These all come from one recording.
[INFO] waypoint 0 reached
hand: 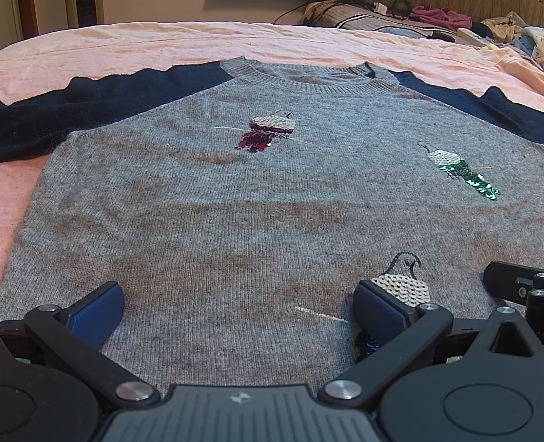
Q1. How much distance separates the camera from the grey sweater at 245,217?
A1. 181 millimetres

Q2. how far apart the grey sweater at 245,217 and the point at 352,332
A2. 79 millimetres

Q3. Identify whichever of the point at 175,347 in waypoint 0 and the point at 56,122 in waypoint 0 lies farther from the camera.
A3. the point at 56,122 in waypoint 0

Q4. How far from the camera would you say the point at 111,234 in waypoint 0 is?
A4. 162 millimetres

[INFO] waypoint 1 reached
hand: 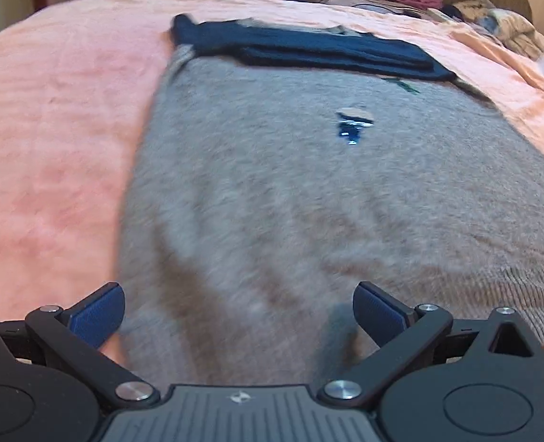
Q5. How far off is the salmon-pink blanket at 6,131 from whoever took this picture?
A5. 232 millimetres

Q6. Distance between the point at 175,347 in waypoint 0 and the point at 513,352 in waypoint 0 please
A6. 112 millimetres

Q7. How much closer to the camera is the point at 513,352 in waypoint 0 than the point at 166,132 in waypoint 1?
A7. 176 millimetres

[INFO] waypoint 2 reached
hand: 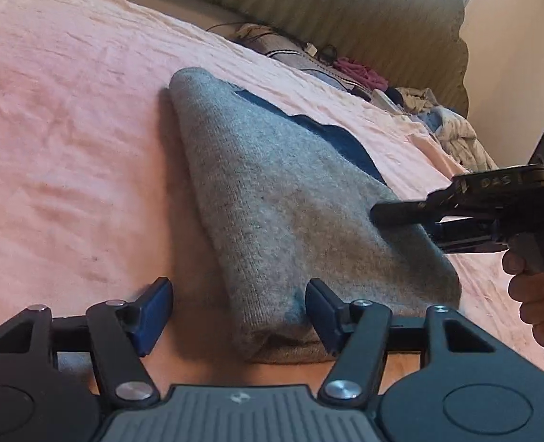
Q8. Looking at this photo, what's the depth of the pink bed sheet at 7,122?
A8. 164 millimetres

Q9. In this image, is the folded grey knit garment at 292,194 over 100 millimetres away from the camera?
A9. yes

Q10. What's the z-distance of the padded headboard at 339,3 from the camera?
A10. 1325 millimetres

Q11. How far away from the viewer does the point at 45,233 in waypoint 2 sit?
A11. 135 millimetres

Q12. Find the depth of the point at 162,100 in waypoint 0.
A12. 282 millimetres

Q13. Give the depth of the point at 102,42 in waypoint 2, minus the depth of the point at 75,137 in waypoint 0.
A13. 112 millimetres

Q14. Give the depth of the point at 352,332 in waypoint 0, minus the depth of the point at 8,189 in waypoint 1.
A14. -52 millimetres

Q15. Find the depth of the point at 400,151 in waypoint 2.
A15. 618 millimetres

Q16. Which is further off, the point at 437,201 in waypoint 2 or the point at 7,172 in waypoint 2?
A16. the point at 437,201 in waypoint 2

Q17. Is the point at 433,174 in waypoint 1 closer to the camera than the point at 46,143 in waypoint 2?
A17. no

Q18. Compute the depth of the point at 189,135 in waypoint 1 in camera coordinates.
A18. 249 millimetres

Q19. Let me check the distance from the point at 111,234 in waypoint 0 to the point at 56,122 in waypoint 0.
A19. 136 millimetres

